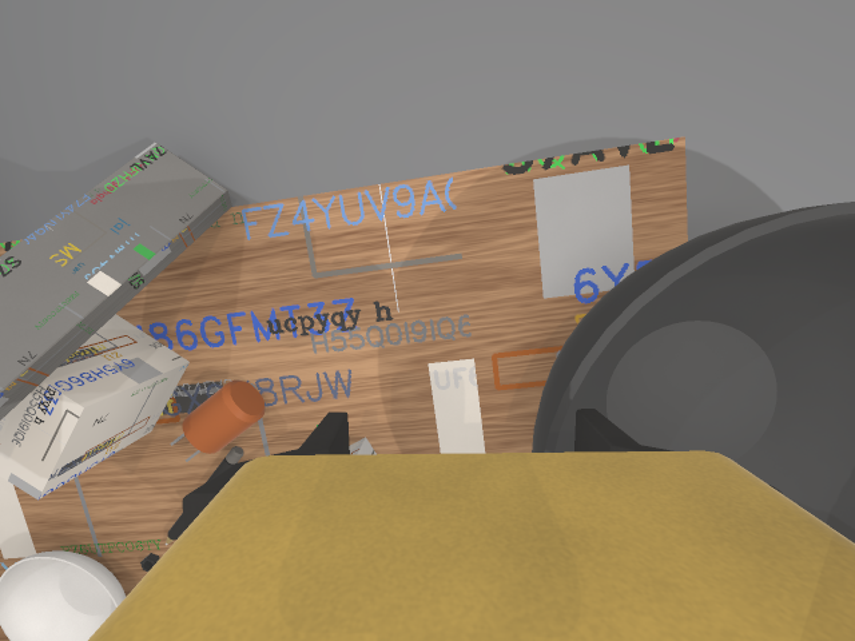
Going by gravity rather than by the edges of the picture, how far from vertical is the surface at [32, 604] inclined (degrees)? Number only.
52
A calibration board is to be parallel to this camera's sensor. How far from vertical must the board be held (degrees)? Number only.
78
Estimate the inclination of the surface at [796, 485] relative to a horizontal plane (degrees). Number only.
45
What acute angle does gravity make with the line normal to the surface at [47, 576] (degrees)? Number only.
28
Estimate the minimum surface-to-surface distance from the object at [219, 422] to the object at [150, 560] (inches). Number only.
3.5
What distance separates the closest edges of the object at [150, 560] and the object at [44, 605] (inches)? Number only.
0.5
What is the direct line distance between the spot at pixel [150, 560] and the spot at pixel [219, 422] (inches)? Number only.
5.2
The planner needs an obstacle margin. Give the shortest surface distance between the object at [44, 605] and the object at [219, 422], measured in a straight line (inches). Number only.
3.9
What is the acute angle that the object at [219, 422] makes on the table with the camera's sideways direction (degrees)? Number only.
38
